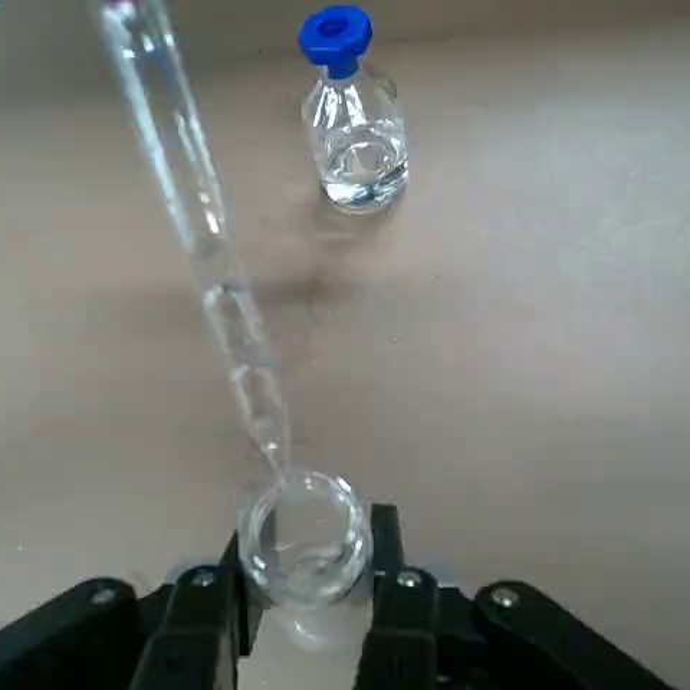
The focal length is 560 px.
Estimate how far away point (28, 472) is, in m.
0.315
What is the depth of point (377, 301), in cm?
32.2
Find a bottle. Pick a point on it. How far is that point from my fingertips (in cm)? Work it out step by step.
Where the fingertips would meet: at (323, 533), depth ≈ 15.6 cm
Bottle: at (352, 114), depth ≈ 30.0 cm
Ahead = object depth - fingertip depth = 30.0 - 15.6 = 14.4 cm
Right of the fingertips ≈ 0.8 cm
Down from the fingertips ≈ -18.0 cm
Distance = √(ahead² + right² + down²) = √(14.4² + 0.8² + (-18.0)²) = 23.1 cm
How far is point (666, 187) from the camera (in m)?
0.319
